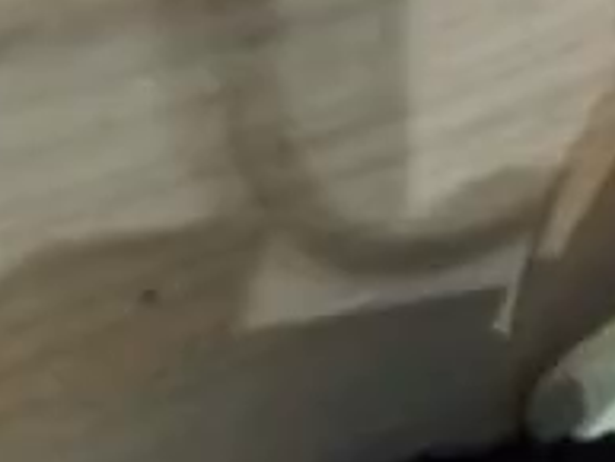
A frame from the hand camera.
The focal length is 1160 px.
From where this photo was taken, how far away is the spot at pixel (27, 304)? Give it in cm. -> Measured from the camera, the spot at pixel (27, 304) is 10.2 cm away.
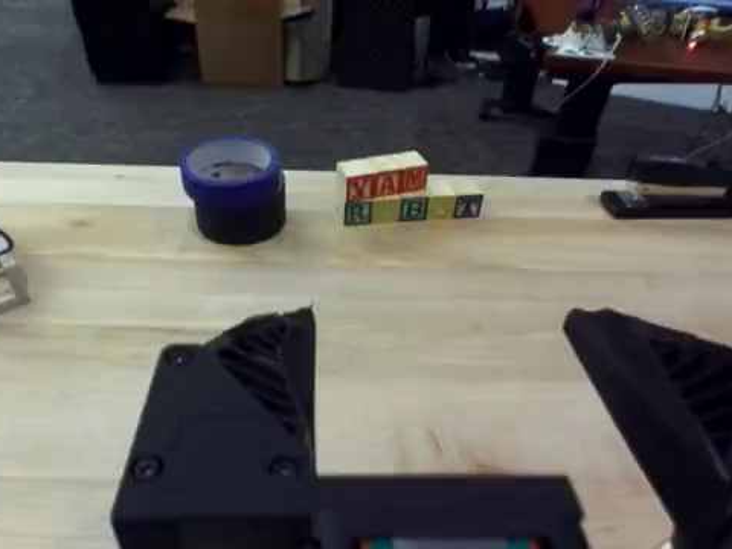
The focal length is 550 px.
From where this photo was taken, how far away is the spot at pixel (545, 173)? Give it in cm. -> Measured from the camera, the spot at pixel (545, 173) is 164.1 cm away.
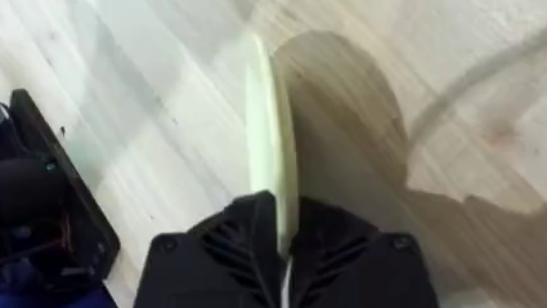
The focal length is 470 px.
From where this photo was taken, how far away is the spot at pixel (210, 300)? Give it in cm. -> Measured from the camera, the spot at pixel (210, 300) is 12.6 cm away.
